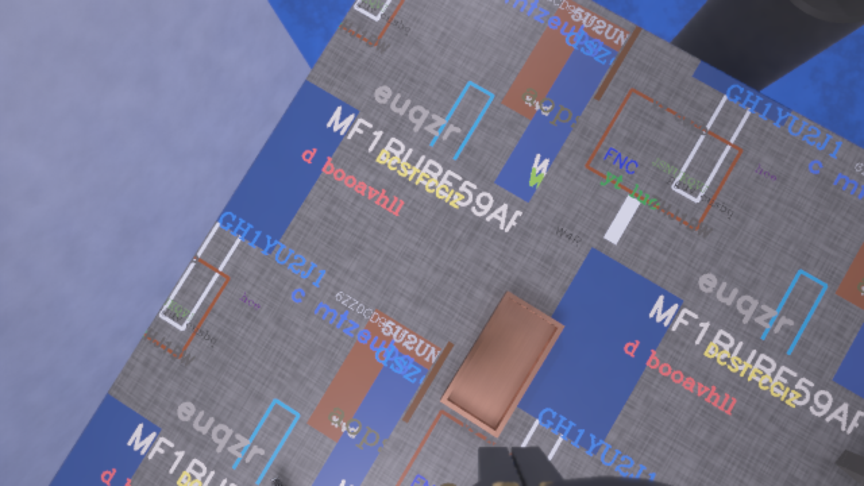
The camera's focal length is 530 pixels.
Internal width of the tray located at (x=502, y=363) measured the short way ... 1.4 inches
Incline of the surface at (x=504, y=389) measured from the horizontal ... 0 deg
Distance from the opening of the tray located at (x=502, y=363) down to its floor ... 0.3 inches
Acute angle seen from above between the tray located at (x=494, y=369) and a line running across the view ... 58 deg
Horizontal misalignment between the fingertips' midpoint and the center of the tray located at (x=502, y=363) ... 0.6 inches
